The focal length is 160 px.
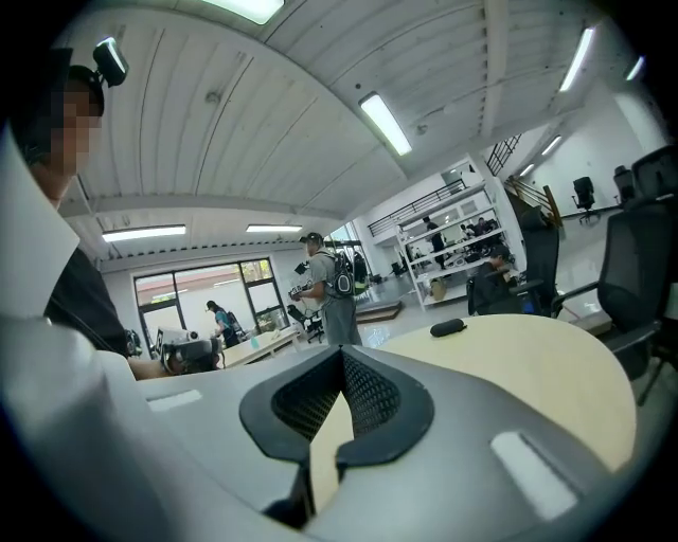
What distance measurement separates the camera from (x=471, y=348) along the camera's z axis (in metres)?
0.495

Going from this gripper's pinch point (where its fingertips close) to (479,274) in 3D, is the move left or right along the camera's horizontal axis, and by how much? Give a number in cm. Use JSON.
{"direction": "right", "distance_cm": 161.2}

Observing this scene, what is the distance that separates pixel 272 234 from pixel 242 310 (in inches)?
85.99

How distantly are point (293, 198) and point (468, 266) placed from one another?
3.448m

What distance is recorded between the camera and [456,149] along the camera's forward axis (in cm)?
241.5

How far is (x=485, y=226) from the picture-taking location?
434.0 cm

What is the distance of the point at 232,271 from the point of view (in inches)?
148.85

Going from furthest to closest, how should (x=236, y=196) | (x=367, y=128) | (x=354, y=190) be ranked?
1. (x=354, y=190)
2. (x=236, y=196)
3. (x=367, y=128)

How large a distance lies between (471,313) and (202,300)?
5.213 m

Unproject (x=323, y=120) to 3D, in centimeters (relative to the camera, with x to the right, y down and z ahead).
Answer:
(-19.2, -166.2, 142.0)

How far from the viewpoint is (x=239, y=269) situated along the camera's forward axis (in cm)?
391.1

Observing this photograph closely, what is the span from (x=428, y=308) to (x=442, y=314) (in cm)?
51.4

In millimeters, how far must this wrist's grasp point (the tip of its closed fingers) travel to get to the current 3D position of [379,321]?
3658

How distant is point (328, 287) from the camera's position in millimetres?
1409

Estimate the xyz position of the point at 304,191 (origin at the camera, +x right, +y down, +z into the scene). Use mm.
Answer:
(-659, -1392, 2720)

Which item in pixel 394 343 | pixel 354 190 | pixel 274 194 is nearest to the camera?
pixel 394 343

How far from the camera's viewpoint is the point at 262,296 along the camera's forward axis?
13.834 feet

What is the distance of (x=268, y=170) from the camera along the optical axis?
6.251 ft

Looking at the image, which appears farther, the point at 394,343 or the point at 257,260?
the point at 257,260

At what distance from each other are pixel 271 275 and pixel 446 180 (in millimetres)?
9566

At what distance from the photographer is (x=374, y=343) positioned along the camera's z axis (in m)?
2.542

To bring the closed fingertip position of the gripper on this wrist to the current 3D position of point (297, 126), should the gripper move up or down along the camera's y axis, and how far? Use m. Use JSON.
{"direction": "up", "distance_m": 1.609}

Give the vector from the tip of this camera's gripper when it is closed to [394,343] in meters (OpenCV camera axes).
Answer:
(0.313, 0.381, 0.724)

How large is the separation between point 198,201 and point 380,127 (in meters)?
2.481

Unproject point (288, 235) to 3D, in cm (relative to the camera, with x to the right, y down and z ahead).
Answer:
(-152.6, -93.1, 452.0)

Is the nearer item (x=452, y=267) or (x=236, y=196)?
(x=236, y=196)

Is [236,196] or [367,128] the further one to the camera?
[236,196]
